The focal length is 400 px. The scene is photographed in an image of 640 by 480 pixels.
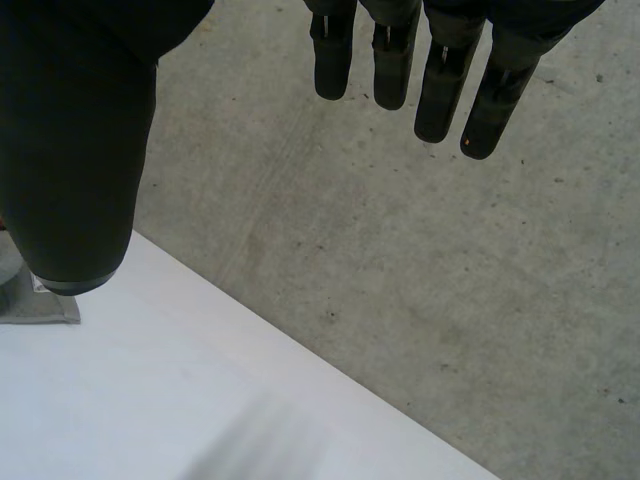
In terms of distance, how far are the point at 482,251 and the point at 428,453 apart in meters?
0.317

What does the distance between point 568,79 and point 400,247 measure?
0.348 metres

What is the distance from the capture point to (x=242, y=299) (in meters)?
0.731

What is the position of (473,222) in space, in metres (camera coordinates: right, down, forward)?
(0.247, -0.022, 0.618)

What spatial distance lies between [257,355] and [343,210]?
0.272 m

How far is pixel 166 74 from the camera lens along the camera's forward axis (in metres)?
0.744

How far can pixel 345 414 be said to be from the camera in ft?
1.849

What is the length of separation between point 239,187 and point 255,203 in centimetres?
4.3

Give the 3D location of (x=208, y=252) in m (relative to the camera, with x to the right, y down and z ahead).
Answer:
(-0.204, 0.030, 0.744)

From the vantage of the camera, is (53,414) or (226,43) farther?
(226,43)

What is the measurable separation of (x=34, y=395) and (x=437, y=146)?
1.947 feet

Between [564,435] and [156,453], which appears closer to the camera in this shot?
[156,453]

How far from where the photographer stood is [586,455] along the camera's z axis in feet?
1.954

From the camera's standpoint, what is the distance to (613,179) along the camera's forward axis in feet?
1.851

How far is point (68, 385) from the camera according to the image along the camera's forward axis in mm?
365

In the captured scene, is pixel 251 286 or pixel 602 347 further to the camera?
pixel 251 286

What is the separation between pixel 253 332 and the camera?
0.646 metres

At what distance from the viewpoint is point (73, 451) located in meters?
0.311

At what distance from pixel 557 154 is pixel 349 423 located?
49.6cm

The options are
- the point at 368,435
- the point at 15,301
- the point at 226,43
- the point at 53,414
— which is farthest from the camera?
the point at 226,43

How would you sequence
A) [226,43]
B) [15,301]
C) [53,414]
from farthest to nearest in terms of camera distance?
[226,43] > [15,301] > [53,414]

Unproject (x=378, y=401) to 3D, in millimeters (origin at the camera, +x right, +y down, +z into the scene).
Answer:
(104, 276, 658)

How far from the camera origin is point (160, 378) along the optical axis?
1.424 feet
